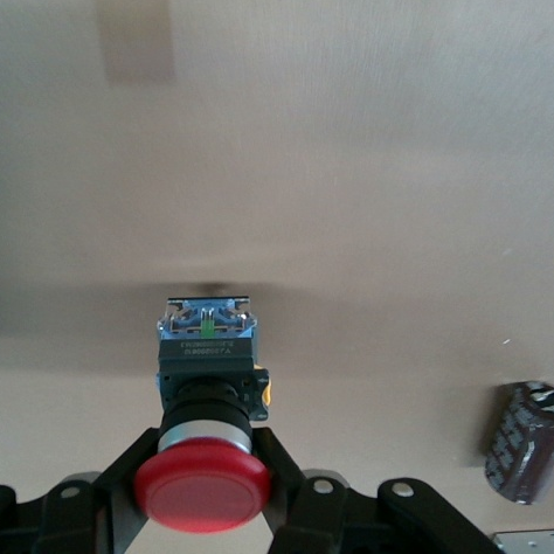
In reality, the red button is 3.6 centimetres wide.
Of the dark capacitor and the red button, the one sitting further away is the dark capacitor.
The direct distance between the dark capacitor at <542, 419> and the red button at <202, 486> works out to 18.3 centimetres.
